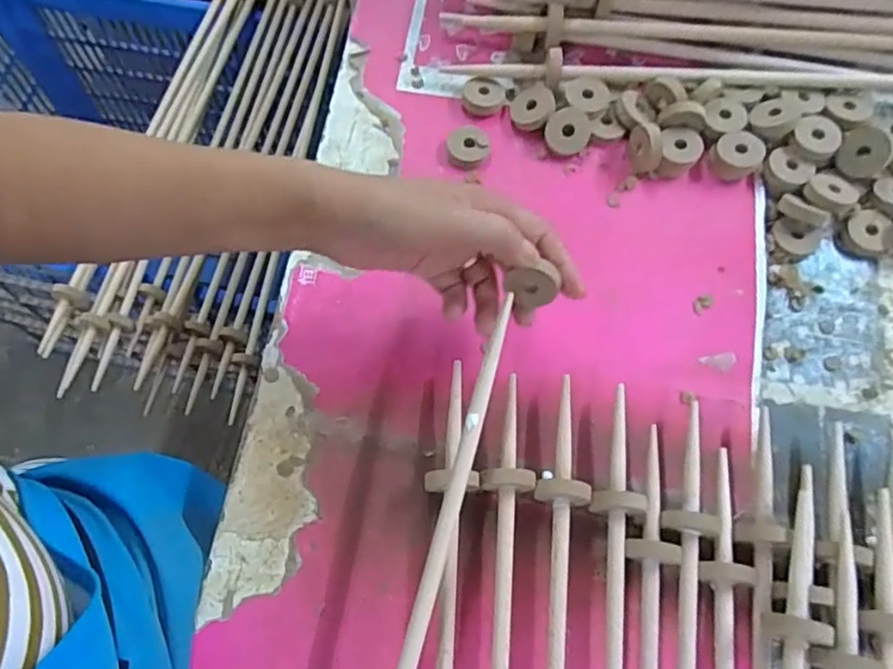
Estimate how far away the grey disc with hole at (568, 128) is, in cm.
49.6
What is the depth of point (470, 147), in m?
0.495
